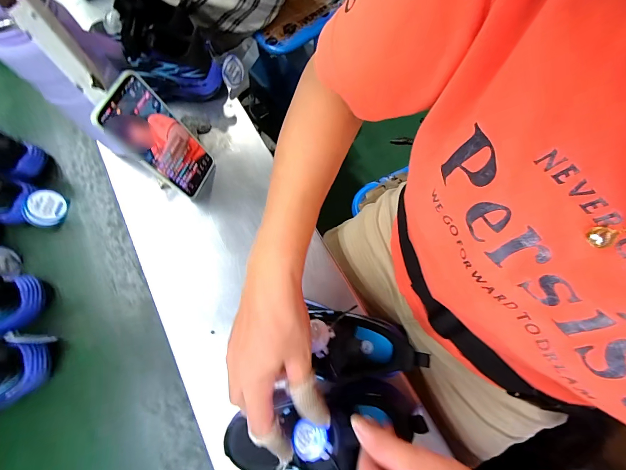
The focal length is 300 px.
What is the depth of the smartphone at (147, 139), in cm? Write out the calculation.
Edge pixels: (107, 92), (207, 179)
Actual span across the line of sight ≈ 17.1 cm
Span in pixels = sqrt((207 - 107)^2 + (179 - 92)^2) = 133 px
Distance = focal length * actual span / span in pixels = 300 * 17.1 / 133 = 38.6 cm
